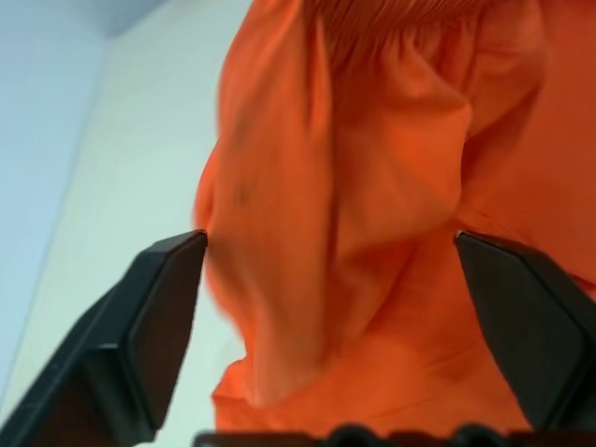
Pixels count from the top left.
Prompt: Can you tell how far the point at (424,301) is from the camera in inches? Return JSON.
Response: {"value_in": 7.6}

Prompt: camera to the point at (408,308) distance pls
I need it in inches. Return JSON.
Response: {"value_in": 7.7}

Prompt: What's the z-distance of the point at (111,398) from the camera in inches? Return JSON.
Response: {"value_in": 2.6}

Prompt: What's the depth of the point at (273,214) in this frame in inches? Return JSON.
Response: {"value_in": 3.9}

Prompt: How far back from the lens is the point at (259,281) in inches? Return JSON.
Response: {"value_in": 4.0}

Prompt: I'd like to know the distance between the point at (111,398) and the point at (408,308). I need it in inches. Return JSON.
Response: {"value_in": 6.3}

